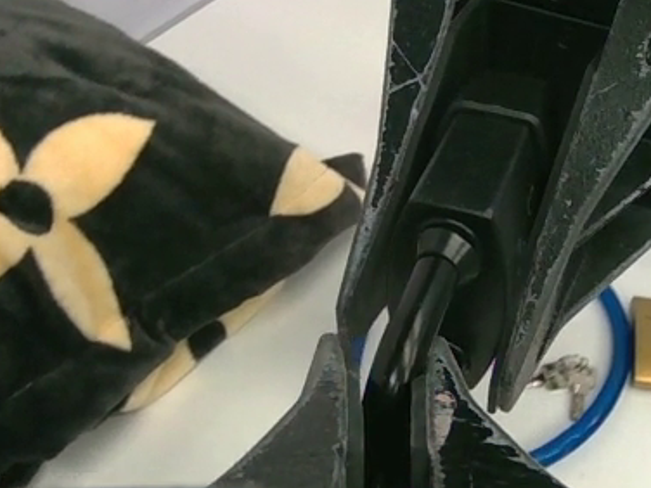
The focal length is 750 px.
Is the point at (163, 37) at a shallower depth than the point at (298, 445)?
No
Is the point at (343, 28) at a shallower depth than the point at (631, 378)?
No
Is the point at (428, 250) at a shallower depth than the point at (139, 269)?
Yes
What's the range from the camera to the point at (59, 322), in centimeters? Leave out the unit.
40.2
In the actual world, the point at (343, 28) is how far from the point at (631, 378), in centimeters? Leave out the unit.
44.6
